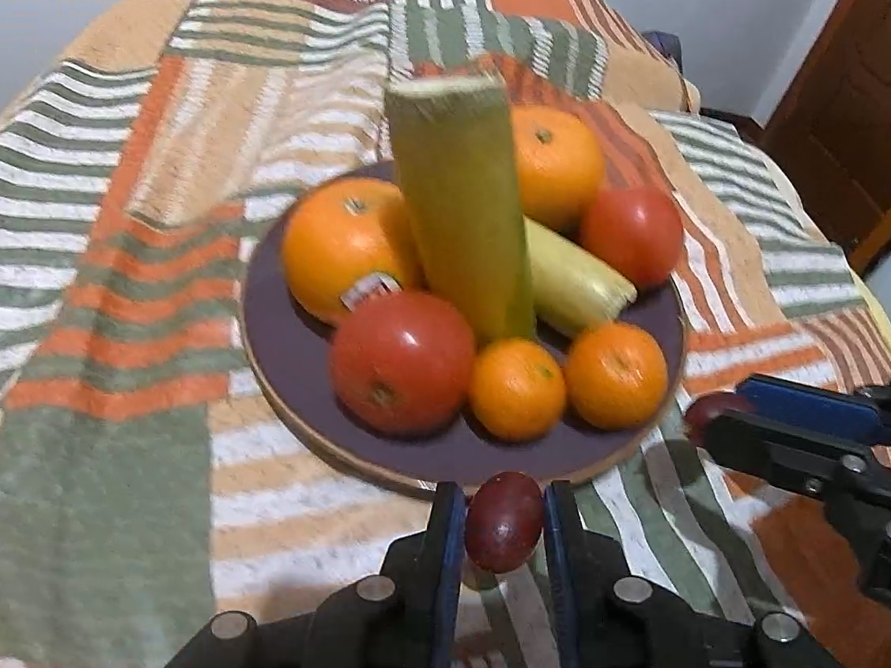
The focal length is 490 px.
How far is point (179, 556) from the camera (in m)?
0.126
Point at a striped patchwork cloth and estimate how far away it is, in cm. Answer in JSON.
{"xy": [111, 338], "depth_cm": 15.9}
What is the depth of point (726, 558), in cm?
16.2
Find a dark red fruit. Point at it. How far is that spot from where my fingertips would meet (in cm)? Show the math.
Where the fingertips would meet: at (507, 500), depth ≈ 13.1 cm
Dark red fruit: at (504, 530), depth ≈ 11.3 cm
Ahead = object depth − fingertip depth = 11.3 − 13.1 = -1.8 cm
Right of the fingertips ≈ -0.1 cm
Down from the fingertips ≈ 0.3 cm
Distance = √(ahead² + right² + down²) = √((-1.8)² + (-0.1)² + 0.3²) = 1.8 cm
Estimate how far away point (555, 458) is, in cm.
16.4
